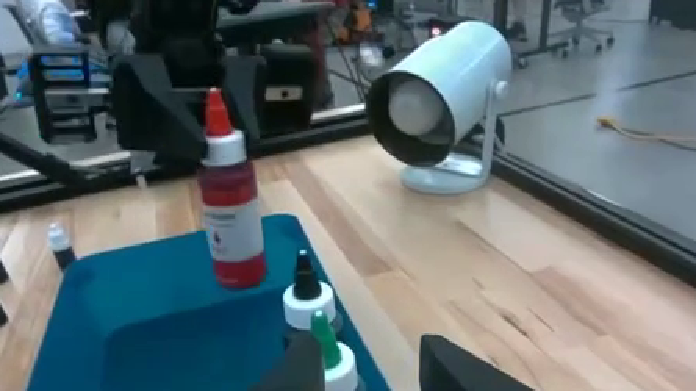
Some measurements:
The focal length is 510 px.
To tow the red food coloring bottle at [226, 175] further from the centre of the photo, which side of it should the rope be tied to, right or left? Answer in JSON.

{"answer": "left"}

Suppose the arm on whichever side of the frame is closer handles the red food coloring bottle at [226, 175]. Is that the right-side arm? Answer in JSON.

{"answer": "no"}

